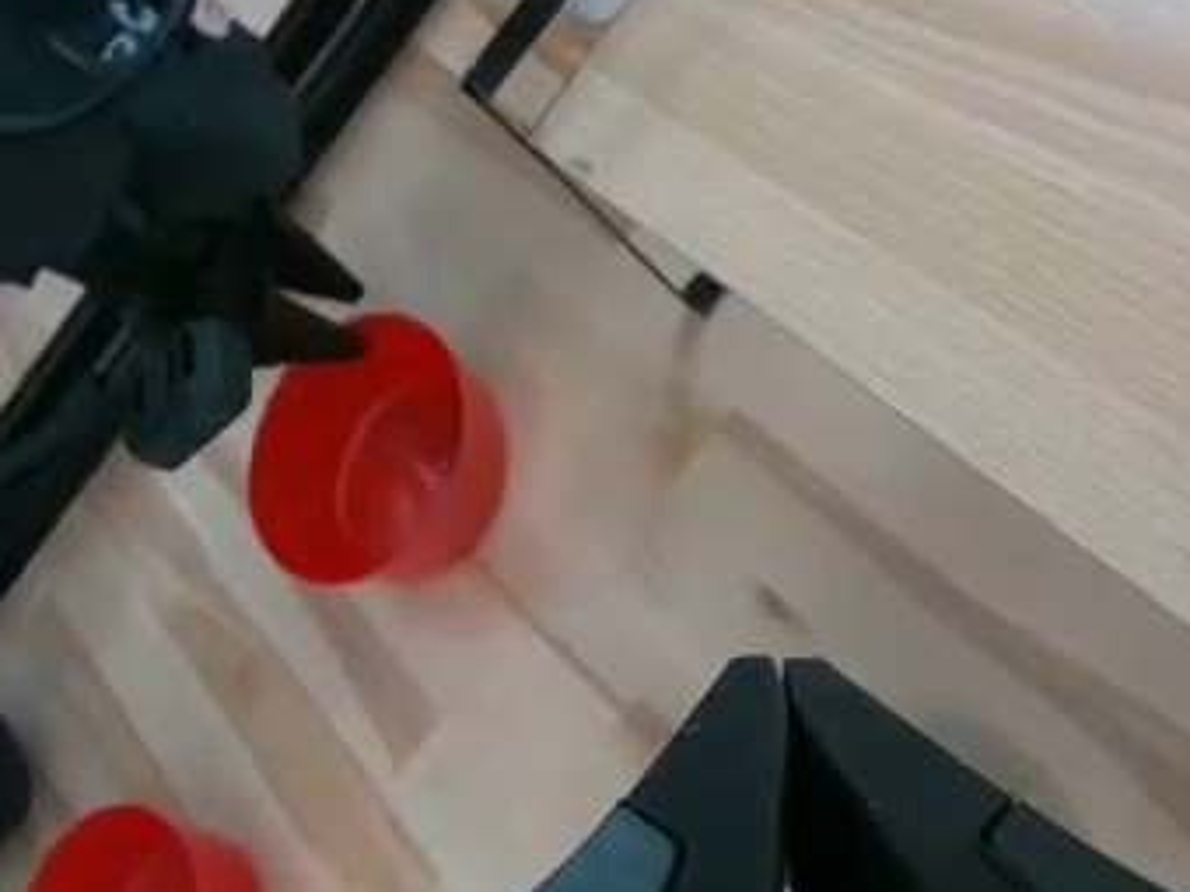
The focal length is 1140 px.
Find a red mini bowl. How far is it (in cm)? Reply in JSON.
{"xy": [145, 886], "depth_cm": 52.5}
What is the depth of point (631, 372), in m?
0.479
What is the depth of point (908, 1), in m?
0.283
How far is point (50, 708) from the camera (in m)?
0.600
